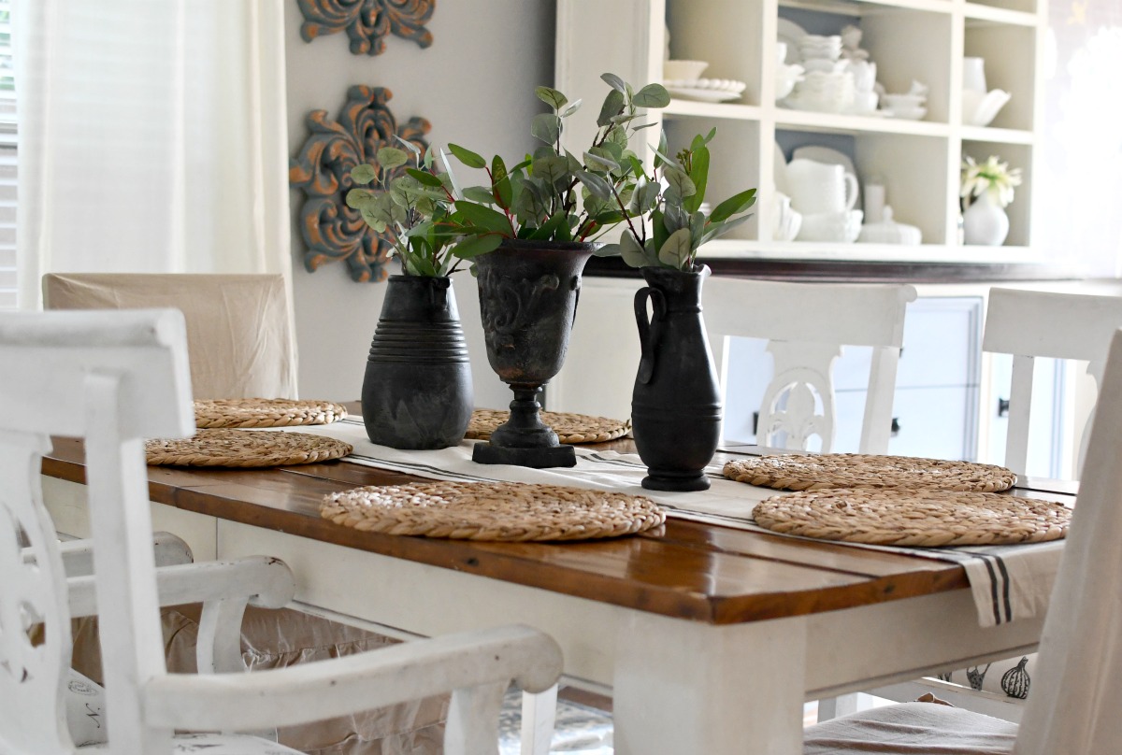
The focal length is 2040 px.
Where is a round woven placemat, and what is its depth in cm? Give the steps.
Position in the image: (492, 509)
Edge pixels: (320, 506), (663, 516)
Span in the image = √((663 − 320)² + (516 − 506)²) = 343 px
Physical span ≈ 35.6 cm
Depth = focal length × physical span ÷ span in the image = 2040 × 35.6 ÷ 343 = 211.7 cm
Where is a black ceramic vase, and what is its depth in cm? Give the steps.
Position in the image: (527, 340)
Edge pixels: (521, 465), (534, 241)
Span in the image = √((534 − 521)² + (465 − 241)²) = 224 px
Physical span ≈ 27.2 cm
Depth = focal length × physical span ÷ span in the image = 2040 × 27.2 ÷ 224 = 247.7 cm
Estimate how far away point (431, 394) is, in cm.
261.5
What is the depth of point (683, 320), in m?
2.296
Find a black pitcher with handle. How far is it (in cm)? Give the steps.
Position in the image: (674, 381)
Edge pixels: (669, 269), (679, 490)
Span in the image = √((679 − 669)² + (490 − 269)²) = 221 px
Physical span ≈ 24.9 cm
Depth = focal length × physical span ÷ span in the image = 2040 × 24.9 ÷ 221 = 229.8 cm
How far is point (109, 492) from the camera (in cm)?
179.4
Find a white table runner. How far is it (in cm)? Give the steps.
Position in the image: (723, 507)
Edge pixels: (291, 429), (1054, 580)
Span in the image = √((1054 − 291)² + (580 − 429)²) = 778 px
Physical span ≈ 86.4 cm
Depth = focal length × physical span ÷ span in the image = 2040 × 86.4 ÷ 778 = 226.6 cm
